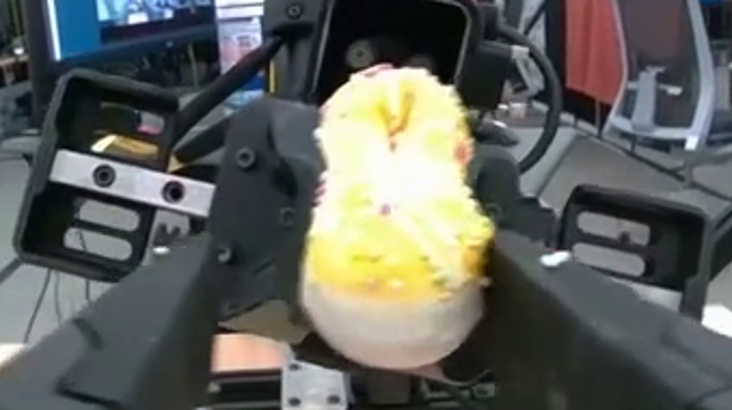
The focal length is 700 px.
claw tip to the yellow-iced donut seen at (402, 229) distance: 16 millimeters
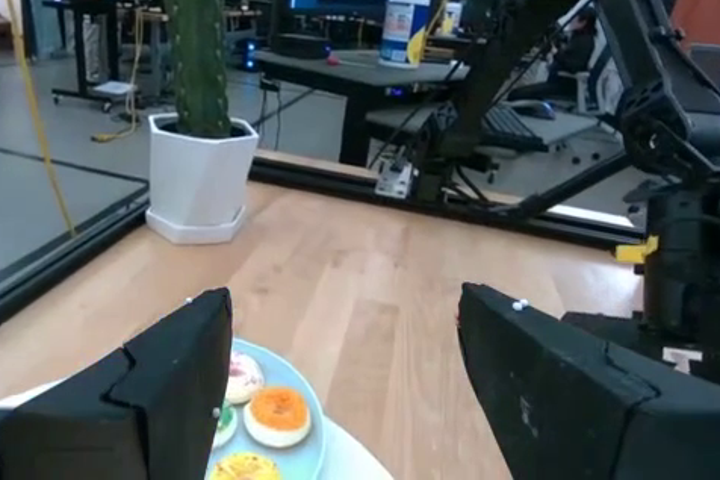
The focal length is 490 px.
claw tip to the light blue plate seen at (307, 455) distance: 279 millimeters
